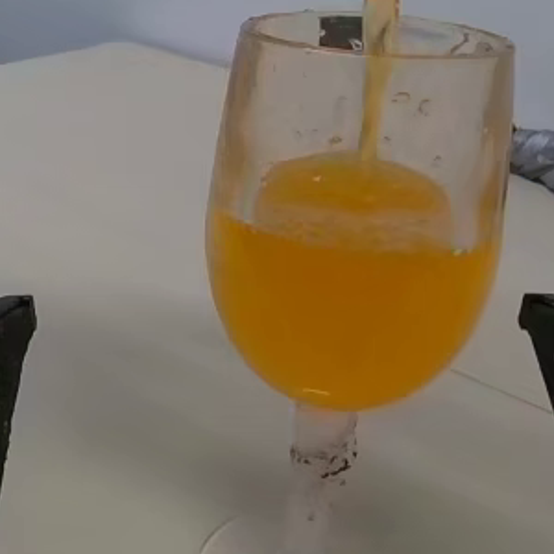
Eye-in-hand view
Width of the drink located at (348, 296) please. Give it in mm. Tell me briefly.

roughly 60mm

